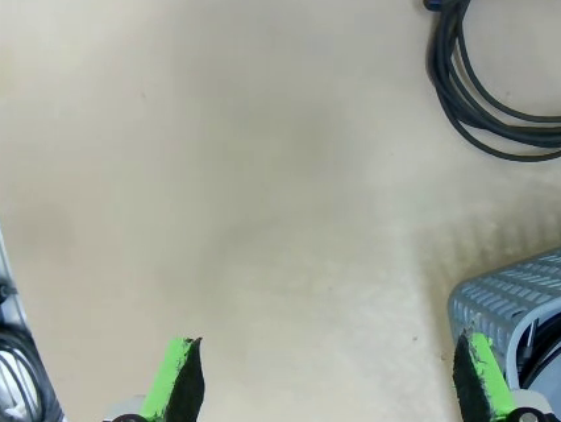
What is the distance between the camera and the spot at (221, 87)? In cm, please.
~31.7 cm

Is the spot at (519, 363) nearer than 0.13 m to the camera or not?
no

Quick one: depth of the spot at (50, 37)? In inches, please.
~12.7 in

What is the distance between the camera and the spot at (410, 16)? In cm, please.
~31.1 cm

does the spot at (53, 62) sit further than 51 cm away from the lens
no

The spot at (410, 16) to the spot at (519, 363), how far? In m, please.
~0.258 m

